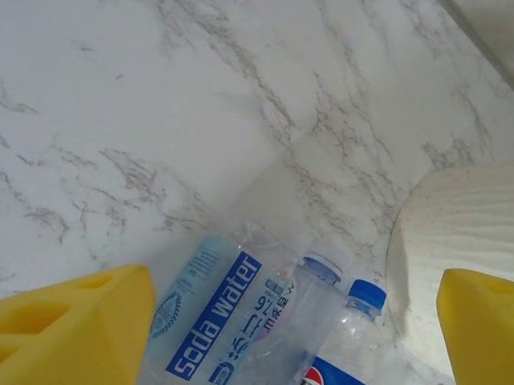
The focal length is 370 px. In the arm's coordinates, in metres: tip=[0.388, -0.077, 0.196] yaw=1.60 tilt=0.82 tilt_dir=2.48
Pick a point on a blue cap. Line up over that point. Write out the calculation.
Blue cap: pixel (363, 290)
Where the gripper would land: (143, 233)
Error right in the picture ≈ 0.168 m
Error up in the picture ≈ -0.050 m
Picture right, in the arm's axes = (cos(yaw), sin(yaw)) = (cos(1.60), sin(1.60)) = (-0.029, 1.000)
Picture up, in the arm's axes = (-sin(yaw), cos(yaw)) = (-1.000, -0.029)
Move = error right × picture right + error up × picture up = 0.168 × (-0.029, 1.000) + (-0.050) × (-1.000, -0.029) = (0.045, 0.169) m
Goal = tip + move = (0.388, -0.077) + (0.045, 0.169) = (0.433, 0.092) m
Length of the move = √(0.045² + 0.169²) = 0.175 m
Already lined up (within 0.02 m)? 0.175 ≥ 0.02, so no
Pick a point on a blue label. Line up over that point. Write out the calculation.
Blue label: pixel (214, 317)
Where the gripper would land: (143, 233)
Error right in the picture ≈ 0.029 m
Error up in the picture ≈ -0.045 m
Picture right, in the arm's axes = (cos(yaw), sin(yaw)) = (cos(1.60), sin(1.60)) = (-0.029, 1.000)
Picture up, in the arm's axes = (-sin(yaw), cos(yaw)) = (-1.000, -0.029)
Move = error right × picture right + error up × picture up = 0.029 × (-0.029, 1.000) + (-0.045) × (-1.000, -0.029) = (0.044, 0.030) m
Goal = tip + move = (0.388, -0.077) + (0.044, 0.030) = (0.432, -0.047) m
Length of the move = √(0.044² + 0.030²) = 0.053 m
Already lined up (within 0.02 m)? 0.053 ≥ 0.02, so no
